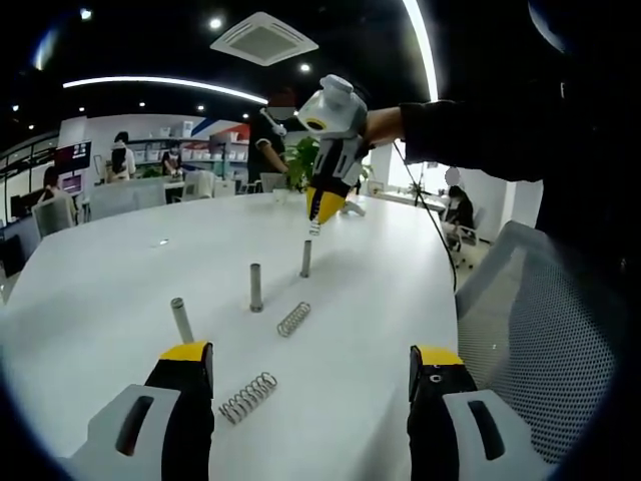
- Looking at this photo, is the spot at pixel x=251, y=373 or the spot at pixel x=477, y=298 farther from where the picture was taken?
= spot at pixel x=477, y=298
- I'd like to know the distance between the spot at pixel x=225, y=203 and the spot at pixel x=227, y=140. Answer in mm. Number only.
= 3612
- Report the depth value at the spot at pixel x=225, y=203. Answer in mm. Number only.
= 941
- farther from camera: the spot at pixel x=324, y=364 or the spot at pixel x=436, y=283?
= spot at pixel x=436, y=283
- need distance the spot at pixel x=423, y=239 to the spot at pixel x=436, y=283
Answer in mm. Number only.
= 340
